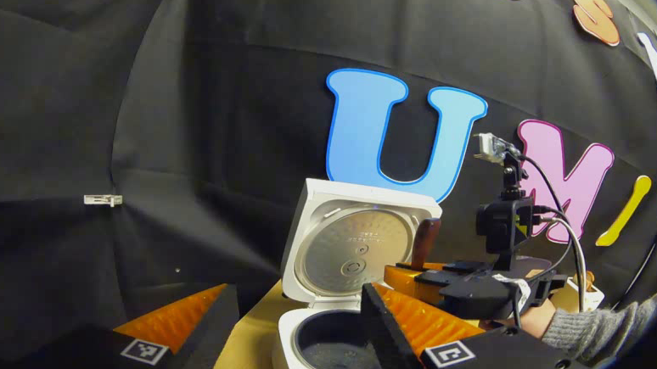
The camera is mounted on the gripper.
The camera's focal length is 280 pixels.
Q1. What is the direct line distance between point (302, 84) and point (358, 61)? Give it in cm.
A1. 12.7

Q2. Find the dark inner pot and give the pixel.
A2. (338, 351)

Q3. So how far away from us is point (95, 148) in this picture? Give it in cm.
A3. 42.2

